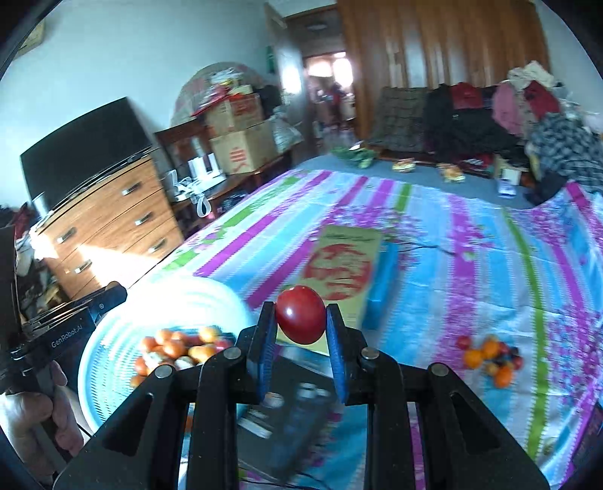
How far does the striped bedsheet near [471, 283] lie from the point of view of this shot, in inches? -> approximately 17.2 in
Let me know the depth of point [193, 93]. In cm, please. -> approximately 139.0 cm
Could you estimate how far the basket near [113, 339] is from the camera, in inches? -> approximately 12.7 in
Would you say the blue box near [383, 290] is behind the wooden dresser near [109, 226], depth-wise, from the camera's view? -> nope
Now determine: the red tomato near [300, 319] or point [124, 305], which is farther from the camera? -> point [124, 305]
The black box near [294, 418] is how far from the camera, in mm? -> approximately 219 mm
